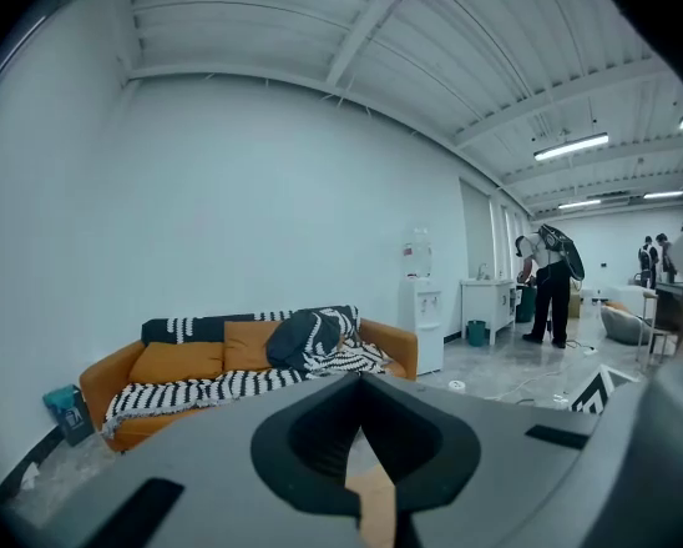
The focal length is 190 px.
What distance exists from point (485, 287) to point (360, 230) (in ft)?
5.660

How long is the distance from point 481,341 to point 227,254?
2.752m

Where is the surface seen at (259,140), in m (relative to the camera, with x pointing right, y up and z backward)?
(-0.689, 1.098, -1.326)

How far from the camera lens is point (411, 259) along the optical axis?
1.578m

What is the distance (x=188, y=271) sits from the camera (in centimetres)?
111.6

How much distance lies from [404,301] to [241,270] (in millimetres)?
1346

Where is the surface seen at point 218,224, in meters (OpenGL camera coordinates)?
(-0.872, 0.353, -1.208)

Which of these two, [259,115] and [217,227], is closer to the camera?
[217,227]

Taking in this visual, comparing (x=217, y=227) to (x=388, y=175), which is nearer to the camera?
(x=217, y=227)

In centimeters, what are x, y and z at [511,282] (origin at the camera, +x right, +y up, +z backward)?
(244.8, -11.5, -211.3)

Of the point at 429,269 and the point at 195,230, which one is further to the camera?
the point at 429,269

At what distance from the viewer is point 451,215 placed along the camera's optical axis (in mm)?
2247

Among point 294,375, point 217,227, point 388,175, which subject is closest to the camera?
point 294,375

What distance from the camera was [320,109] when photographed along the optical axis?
155.3cm

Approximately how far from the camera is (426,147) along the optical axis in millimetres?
2140

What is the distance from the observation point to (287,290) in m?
1.381

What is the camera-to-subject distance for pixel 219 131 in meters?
1.191

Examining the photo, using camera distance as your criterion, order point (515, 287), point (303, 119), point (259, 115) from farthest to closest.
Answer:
point (515, 287) → point (303, 119) → point (259, 115)

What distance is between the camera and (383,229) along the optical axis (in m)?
1.752

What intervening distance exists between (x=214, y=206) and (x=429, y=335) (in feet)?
6.367

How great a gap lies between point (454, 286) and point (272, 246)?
7.087ft

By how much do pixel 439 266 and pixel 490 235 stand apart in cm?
203.9

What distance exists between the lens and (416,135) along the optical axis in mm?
2082
